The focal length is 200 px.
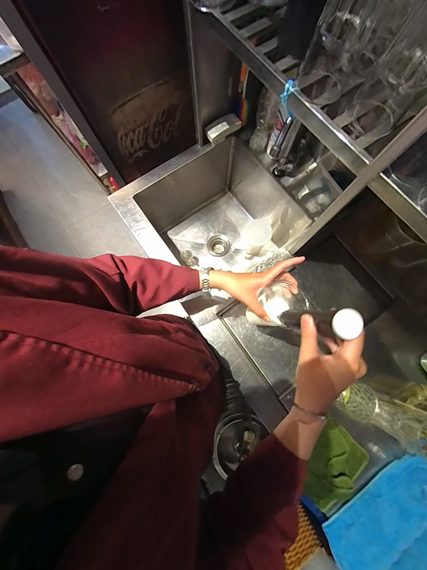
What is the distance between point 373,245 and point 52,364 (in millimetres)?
775

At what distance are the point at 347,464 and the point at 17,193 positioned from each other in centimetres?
264.5

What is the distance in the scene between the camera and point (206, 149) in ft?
2.402

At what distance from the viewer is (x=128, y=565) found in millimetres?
133

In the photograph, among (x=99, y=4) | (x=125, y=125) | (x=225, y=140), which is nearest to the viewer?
(x=99, y=4)

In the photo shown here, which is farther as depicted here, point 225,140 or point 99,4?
point 225,140

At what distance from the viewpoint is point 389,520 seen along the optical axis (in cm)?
48.7

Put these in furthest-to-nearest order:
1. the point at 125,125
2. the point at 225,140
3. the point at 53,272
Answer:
1. the point at 225,140
2. the point at 125,125
3. the point at 53,272

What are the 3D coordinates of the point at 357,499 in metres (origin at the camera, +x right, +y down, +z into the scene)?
(0.361, 0.537, 0.496)

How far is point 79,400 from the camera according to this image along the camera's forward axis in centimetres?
15.8

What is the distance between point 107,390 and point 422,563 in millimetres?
856

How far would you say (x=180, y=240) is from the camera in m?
0.992

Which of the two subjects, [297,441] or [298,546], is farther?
[298,546]

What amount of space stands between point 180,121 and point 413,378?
114.3 centimetres

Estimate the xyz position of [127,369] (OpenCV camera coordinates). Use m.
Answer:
(-0.092, 0.090, 0.212)

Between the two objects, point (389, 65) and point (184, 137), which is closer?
point (389, 65)

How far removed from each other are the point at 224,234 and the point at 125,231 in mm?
1030

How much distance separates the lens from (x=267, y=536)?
22.8 centimetres

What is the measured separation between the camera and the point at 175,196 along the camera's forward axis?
0.839 meters

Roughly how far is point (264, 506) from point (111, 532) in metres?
0.203

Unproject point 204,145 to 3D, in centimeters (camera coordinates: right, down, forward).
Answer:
(-3.3, -51.4, 72.8)

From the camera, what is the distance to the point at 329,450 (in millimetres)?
521

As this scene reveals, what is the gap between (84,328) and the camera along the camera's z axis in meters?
0.207
